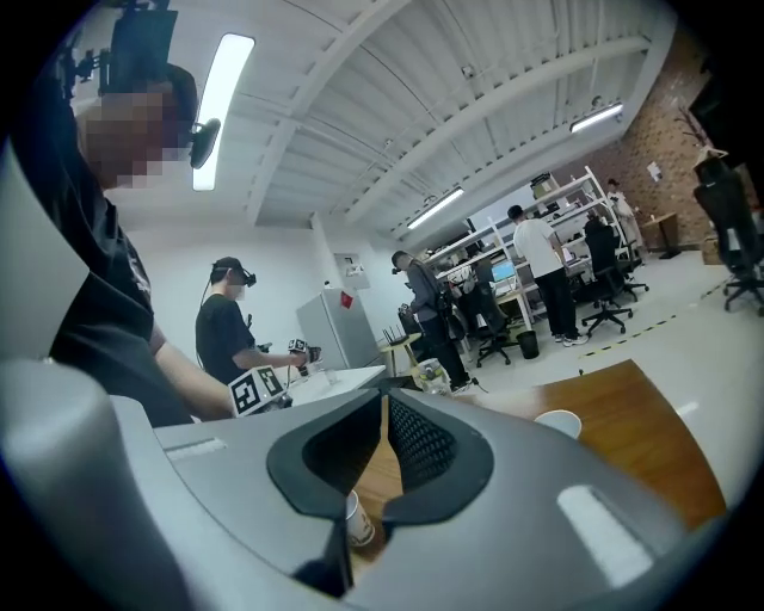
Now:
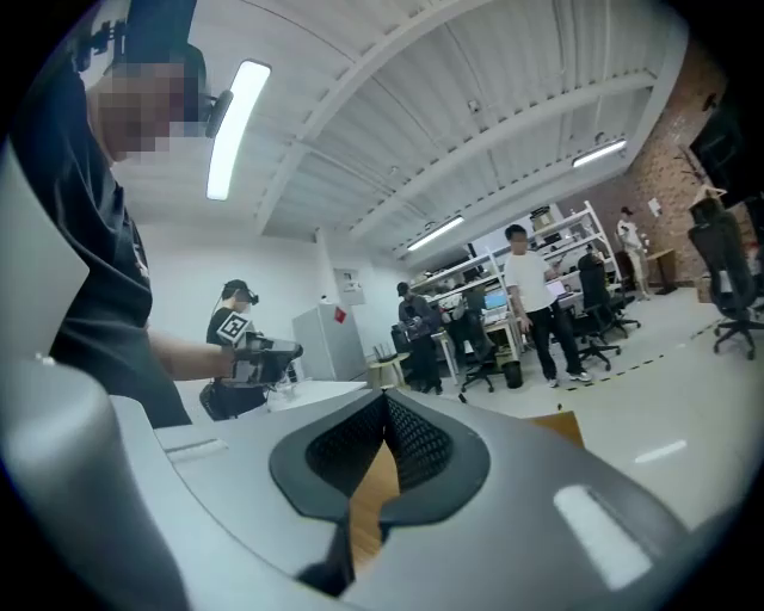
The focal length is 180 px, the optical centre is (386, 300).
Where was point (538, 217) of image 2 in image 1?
[540, 185]
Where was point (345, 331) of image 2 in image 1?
[353, 316]
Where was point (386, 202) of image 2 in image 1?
[382, 179]
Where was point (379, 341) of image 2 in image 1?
[388, 324]
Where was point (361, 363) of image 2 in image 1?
[373, 348]
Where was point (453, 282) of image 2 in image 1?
[456, 258]
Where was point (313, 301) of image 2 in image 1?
[316, 288]
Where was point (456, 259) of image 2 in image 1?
[457, 235]
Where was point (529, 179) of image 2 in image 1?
[527, 147]
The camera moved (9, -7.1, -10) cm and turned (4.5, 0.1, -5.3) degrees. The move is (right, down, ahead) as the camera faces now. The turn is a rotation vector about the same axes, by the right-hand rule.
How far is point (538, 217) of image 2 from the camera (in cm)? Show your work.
In image 1: (540, 185)
Lens distortion: too large to triangulate
Estimated depth ≈ 236.0 cm
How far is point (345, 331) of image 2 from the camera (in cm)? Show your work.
In image 1: (353, 316)
Lens distortion: small
With the camera's turn undone = (353, 316) rotated by (-4.5, -0.1, 5.3) degrees = (350, 327)
Shift in x = 350 − 345 = 5 px, too small to triangulate
Estimated depth ≈ 194.0 cm
